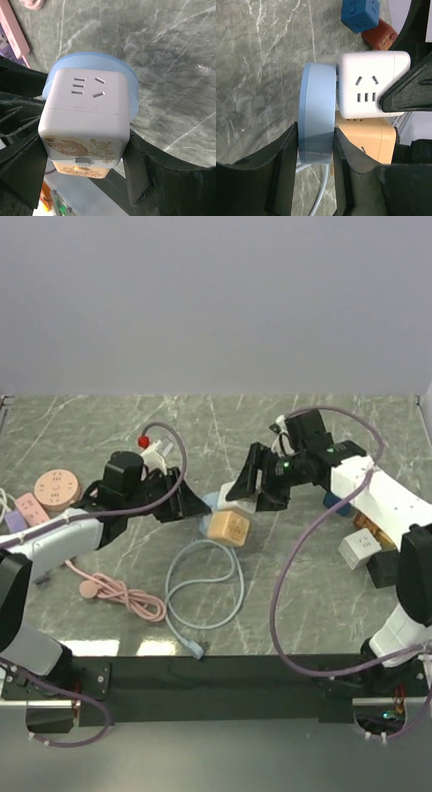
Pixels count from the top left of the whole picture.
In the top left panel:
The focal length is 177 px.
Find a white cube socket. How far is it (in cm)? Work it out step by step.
Pixel: (86, 104)
Endpoints: (40, 119), (129, 127)
Span in the image = sqrt((129 - 40)^2 + (127 - 119)^2) = 89 px
Actual span: about 5.4 cm
Distance = focal length * actual span / span in the image = 177 * 5.4 / 89 = 10.7 cm
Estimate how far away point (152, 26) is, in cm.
21.6
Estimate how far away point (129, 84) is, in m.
0.16
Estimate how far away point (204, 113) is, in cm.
21.4
